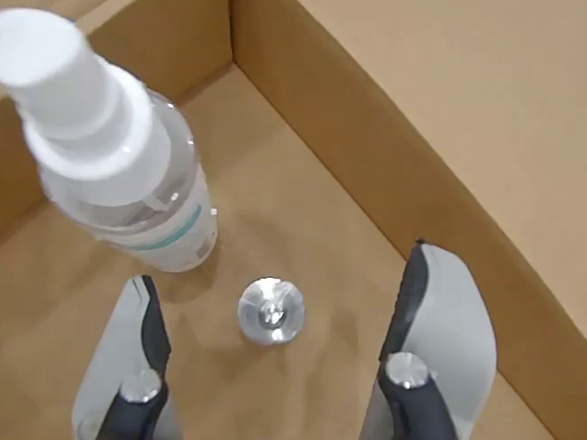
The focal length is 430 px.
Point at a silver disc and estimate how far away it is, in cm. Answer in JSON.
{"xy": [272, 309], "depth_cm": 19.7}
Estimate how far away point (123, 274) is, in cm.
19.7
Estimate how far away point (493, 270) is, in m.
0.159
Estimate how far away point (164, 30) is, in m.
0.164
